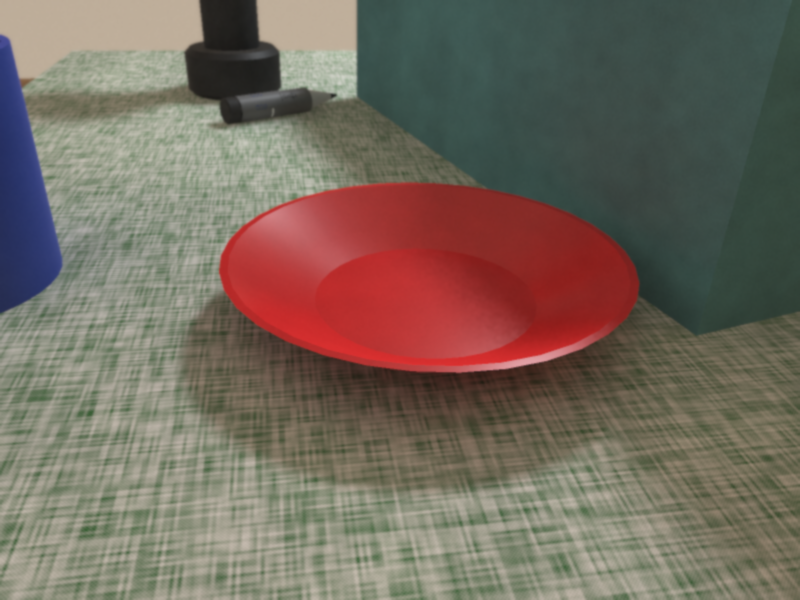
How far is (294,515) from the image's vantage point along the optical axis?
174 millimetres

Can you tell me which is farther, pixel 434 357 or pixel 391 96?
pixel 391 96

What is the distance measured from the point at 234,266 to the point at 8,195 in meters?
0.08

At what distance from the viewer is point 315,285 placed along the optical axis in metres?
0.27

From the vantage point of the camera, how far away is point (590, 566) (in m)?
0.16

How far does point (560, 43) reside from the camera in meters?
0.30

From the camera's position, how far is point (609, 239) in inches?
10.69

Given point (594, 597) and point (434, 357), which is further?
point (434, 357)

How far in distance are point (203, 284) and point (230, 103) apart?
230 millimetres

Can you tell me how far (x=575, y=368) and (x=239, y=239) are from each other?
0.434 ft

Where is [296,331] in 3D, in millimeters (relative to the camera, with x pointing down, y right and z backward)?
(10, -33, -217)

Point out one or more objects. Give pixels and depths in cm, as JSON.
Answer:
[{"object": "marker", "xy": [271, 104], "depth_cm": 48.2}]

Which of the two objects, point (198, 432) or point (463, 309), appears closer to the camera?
point (198, 432)

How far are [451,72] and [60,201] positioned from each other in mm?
223

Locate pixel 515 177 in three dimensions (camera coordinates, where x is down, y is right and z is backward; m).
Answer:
(-0.062, 0.059, -0.352)

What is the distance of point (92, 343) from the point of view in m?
0.24

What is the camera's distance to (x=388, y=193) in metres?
0.32

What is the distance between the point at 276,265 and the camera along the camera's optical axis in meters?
0.27
